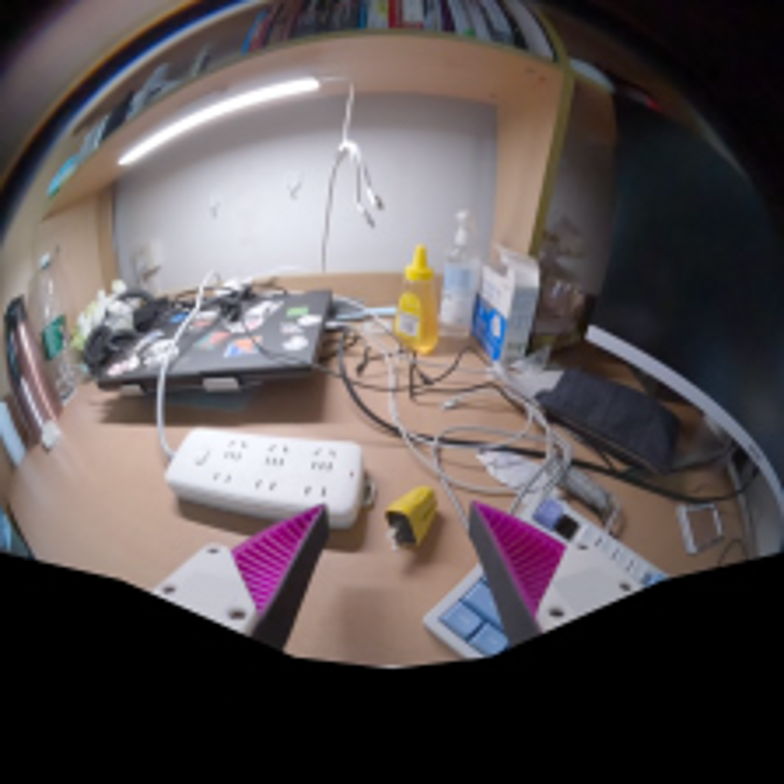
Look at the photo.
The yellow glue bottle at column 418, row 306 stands 0.119 m high.
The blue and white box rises 0.142 m from the table.
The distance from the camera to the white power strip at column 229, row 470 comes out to 0.224 m.
